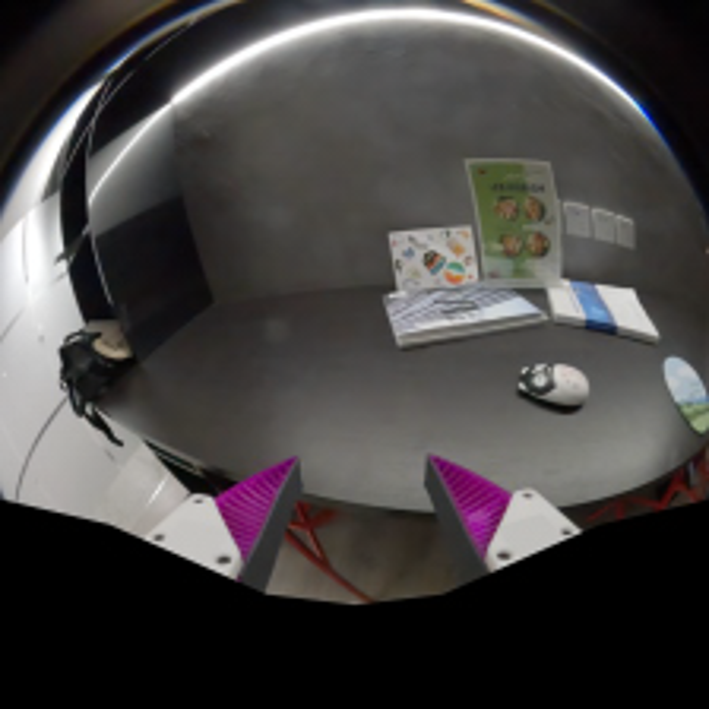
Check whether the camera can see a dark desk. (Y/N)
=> Y.
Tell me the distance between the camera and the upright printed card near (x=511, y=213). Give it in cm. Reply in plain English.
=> I'd say 48.6cm.
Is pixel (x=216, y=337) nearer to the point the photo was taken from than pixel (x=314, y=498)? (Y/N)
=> N.
